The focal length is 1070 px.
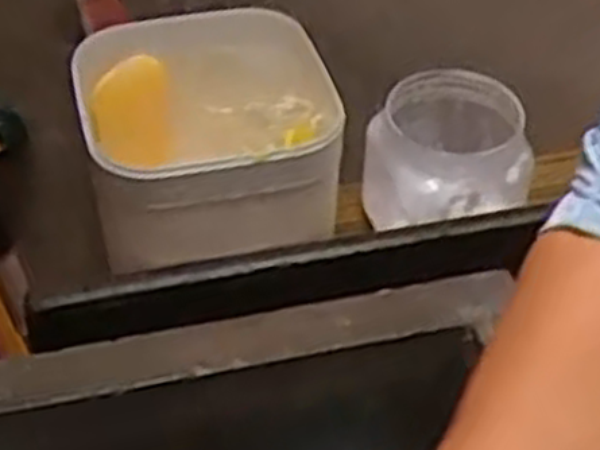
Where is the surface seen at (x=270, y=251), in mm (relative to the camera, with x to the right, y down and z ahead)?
(-19, 17, 678)

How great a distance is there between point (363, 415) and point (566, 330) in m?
0.321

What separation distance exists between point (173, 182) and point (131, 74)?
137mm

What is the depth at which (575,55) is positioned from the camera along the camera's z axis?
132.1cm

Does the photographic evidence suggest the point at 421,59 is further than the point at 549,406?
Yes

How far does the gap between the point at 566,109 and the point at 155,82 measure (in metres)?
0.773

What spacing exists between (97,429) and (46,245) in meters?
0.632

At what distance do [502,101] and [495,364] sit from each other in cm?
41.7

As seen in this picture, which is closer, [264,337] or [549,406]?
[549,406]

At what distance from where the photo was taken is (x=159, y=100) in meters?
0.745

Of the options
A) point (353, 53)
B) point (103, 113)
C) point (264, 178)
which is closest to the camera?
point (264, 178)

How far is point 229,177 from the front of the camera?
2.087ft

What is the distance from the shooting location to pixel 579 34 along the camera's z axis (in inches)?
51.15

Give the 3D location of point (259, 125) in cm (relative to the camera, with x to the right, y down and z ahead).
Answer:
(-2.6, -6.4, 69.7)

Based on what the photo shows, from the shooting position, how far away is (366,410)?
646 mm

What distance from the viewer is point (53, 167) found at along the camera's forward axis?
45.52 inches

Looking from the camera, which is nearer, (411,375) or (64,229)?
(411,375)

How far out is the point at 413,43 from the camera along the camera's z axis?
1226mm

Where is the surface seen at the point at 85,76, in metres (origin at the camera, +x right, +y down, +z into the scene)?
(-0.144, -0.100, 0.719)

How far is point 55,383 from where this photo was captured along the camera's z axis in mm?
590

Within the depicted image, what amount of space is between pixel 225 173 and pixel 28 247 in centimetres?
61.2

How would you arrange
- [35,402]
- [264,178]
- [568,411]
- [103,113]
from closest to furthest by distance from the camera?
[568,411] < [35,402] < [264,178] < [103,113]

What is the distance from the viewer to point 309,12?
1.136 metres
